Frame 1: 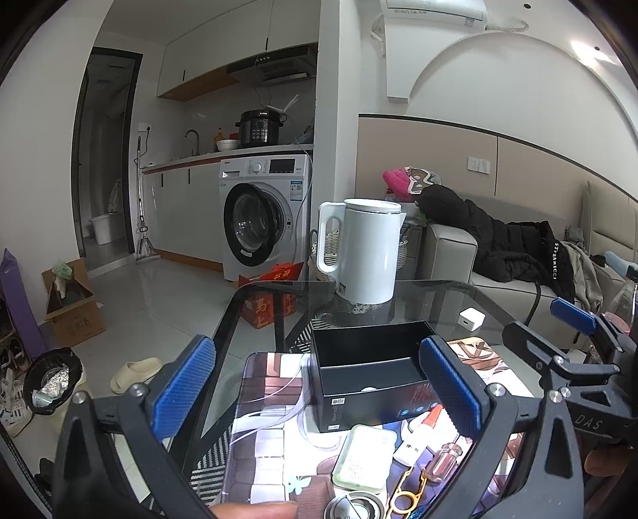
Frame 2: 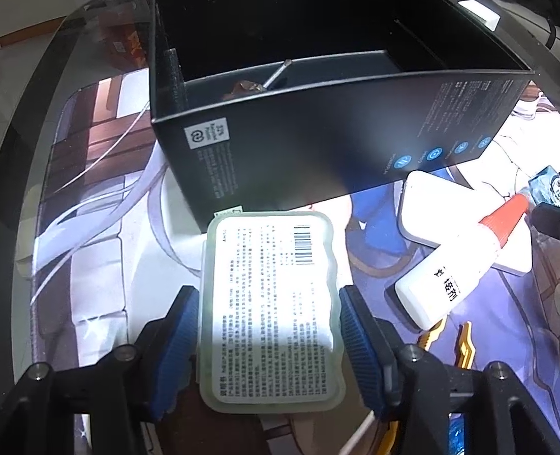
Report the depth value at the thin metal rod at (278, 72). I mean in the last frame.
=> 7.2 inches.
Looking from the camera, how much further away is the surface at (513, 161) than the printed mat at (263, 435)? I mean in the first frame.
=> 39.0 inches.
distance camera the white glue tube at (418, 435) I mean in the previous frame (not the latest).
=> 8.1 inches.
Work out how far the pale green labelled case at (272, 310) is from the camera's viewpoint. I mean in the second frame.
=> 4.4 inches.
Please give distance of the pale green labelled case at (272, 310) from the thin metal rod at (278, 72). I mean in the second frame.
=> 5.8 inches.
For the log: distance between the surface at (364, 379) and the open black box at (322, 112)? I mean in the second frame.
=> 3.4 inches.
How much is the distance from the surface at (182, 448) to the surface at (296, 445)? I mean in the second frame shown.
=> 1.9 inches.
